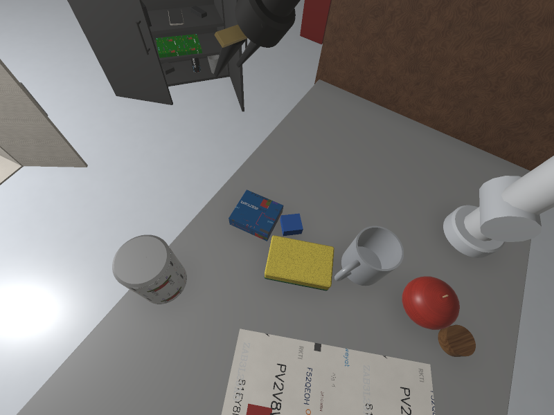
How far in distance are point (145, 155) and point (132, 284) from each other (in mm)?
1295

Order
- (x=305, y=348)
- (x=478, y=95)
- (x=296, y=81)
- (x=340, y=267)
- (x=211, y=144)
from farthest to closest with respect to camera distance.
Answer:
(x=296, y=81) → (x=211, y=144) → (x=478, y=95) → (x=340, y=267) → (x=305, y=348)

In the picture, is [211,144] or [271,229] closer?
[271,229]

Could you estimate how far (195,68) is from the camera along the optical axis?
1794mm

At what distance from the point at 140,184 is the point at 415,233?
1.282 m

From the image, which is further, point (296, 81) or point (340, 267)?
point (296, 81)

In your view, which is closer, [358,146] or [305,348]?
[305,348]

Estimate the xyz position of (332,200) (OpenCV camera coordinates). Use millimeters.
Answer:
(113, -15, 564)

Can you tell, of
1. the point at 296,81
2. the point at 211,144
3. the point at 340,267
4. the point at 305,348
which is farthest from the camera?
the point at 296,81

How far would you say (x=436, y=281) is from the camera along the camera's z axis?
42.1cm

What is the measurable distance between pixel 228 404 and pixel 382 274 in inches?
11.32

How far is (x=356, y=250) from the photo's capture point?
42.3 centimetres

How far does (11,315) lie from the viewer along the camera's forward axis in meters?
1.053

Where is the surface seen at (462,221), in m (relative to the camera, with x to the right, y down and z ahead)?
(0.346, 0.026, 0.517)

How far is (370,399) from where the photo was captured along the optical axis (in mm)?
396

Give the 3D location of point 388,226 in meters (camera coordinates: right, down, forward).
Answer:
(0.219, 0.037, 0.541)

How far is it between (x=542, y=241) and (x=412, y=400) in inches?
58.65

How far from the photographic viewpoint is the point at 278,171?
59.2 cm

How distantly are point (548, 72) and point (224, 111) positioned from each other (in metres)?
1.478

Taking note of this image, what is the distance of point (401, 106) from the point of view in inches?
27.26

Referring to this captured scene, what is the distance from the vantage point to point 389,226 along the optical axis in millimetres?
542

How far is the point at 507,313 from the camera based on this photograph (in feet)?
1.546

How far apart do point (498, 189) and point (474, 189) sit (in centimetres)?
16.8
